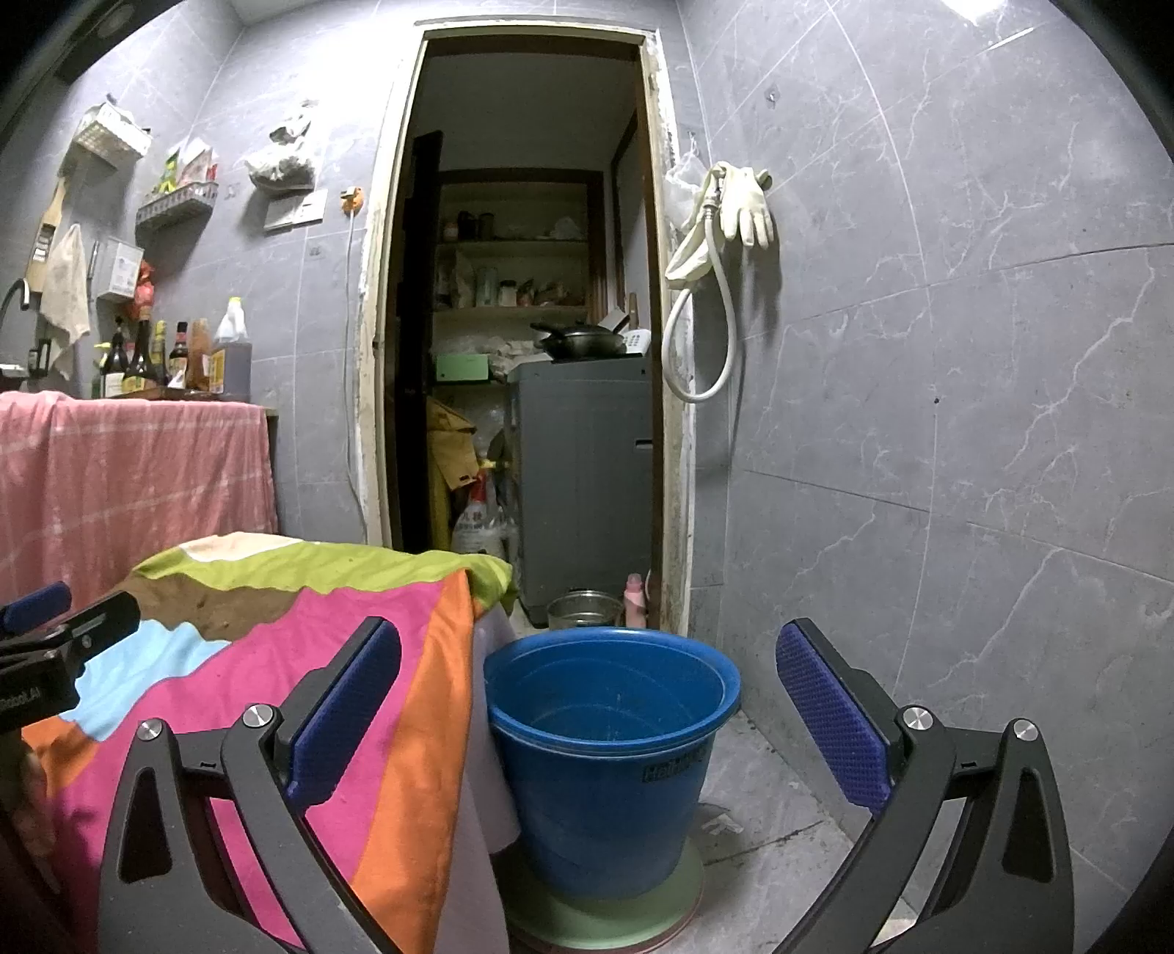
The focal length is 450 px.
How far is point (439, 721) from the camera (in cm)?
25.7
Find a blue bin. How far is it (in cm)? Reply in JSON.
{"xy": [605, 720], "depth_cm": 54.6}
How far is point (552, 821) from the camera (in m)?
0.336
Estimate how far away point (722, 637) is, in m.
1.068
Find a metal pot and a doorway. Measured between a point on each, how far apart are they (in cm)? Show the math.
Metal pot: at (577, 343), depth ≈ 151.1 cm
Doorway: at (430, 190), depth ≈ 155.6 cm
Offset across the image ≈ 100.7 cm
Depth offset = 155.6 - 151.1 = 4.5 cm
Distance = √(offset across the image² + depth offset²) = √(100.7² + 4.5²) = 100.8 cm
